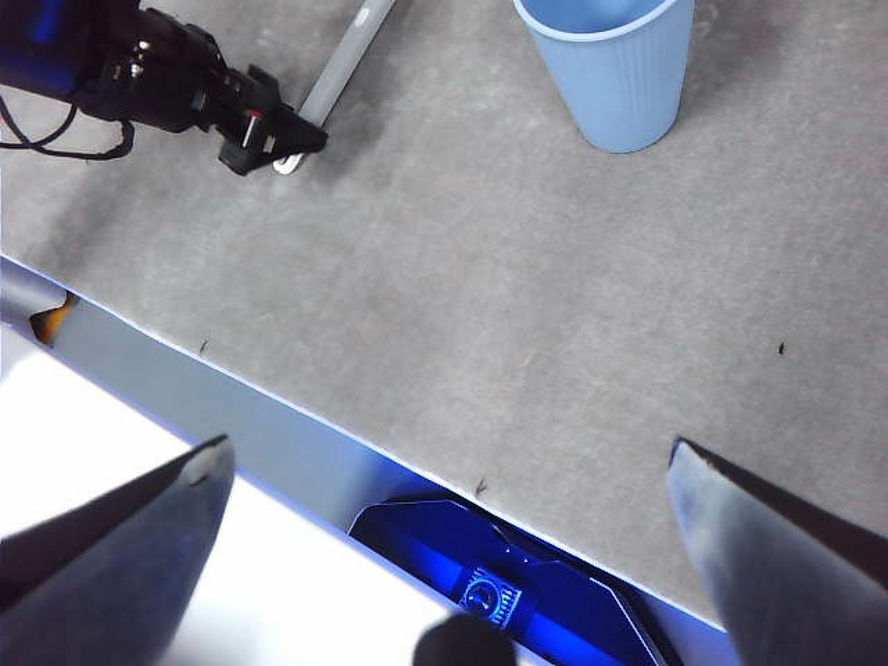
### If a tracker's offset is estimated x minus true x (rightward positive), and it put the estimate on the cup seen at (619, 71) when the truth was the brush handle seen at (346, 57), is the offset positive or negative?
Positive.

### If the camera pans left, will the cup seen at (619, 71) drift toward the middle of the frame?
No.

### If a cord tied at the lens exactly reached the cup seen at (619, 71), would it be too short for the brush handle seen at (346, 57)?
Yes.

